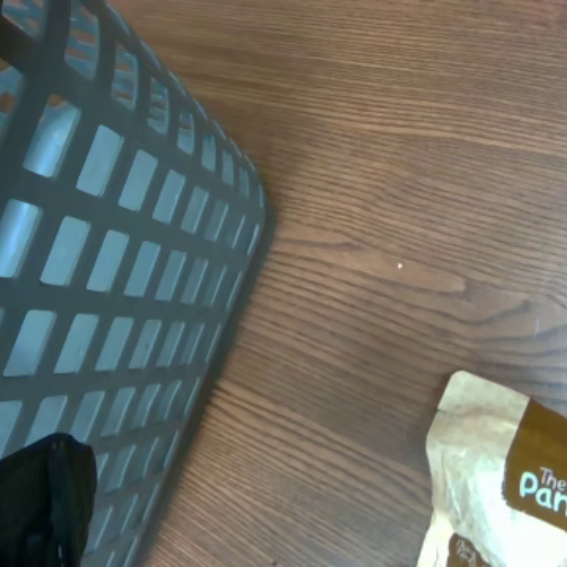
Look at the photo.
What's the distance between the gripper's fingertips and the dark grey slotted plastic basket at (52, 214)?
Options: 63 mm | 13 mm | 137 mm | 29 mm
137 mm
